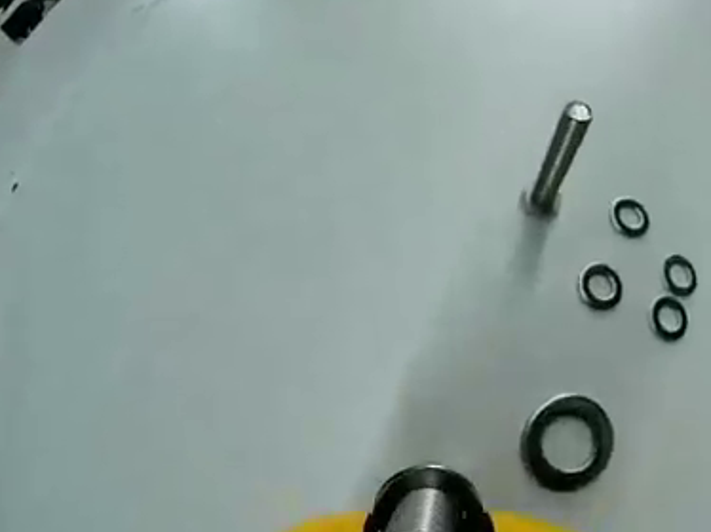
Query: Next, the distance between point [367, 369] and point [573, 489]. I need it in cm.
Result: The Euclidean distance from point [367, 369] to point [573, 489] measures 9.2 cm.
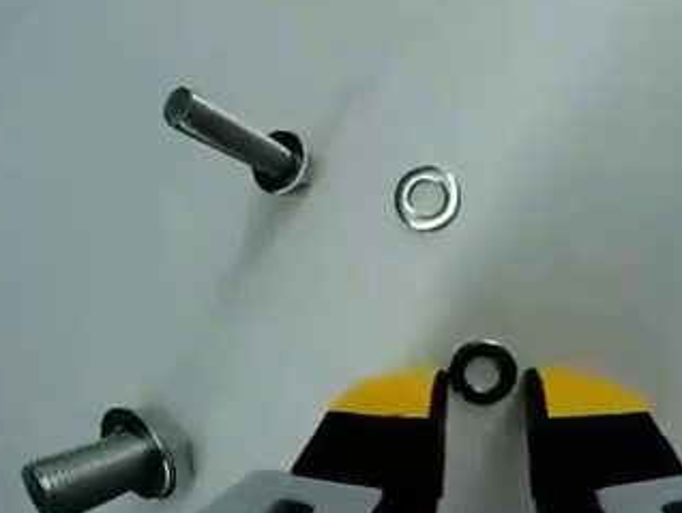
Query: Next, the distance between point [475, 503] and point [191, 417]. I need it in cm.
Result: The Euclidean distance from point [475, 503] to point [191, 417] measures 10.3 cm.
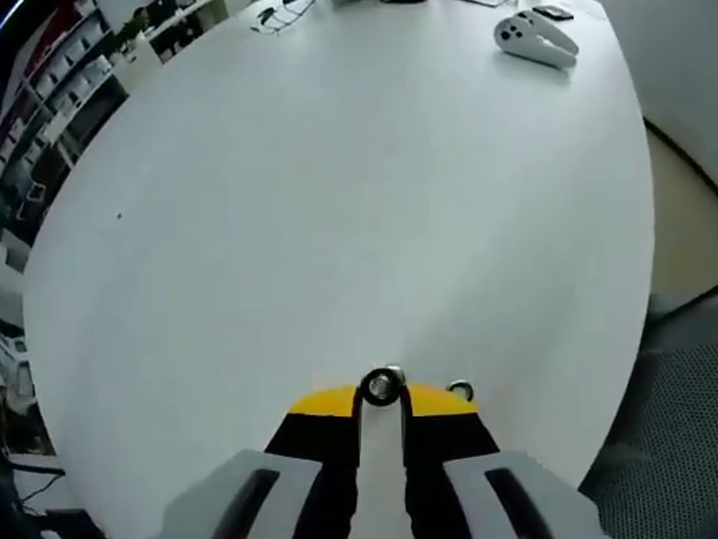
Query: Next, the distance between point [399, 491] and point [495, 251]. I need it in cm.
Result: The Euclidean distance from point [399, 491] to point [495, 251] measures 18.8 cm.
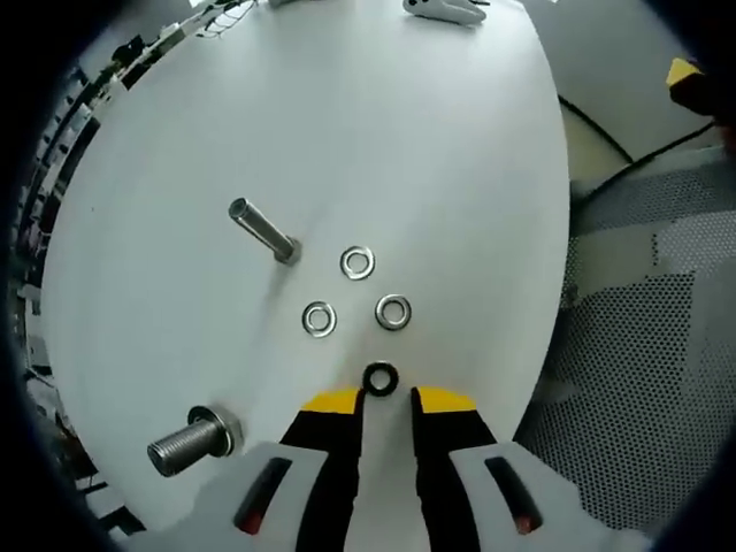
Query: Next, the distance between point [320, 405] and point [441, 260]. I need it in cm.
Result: The Euclidean distance from point [320, 405] to point [441, 260] measures 10.1 cm.
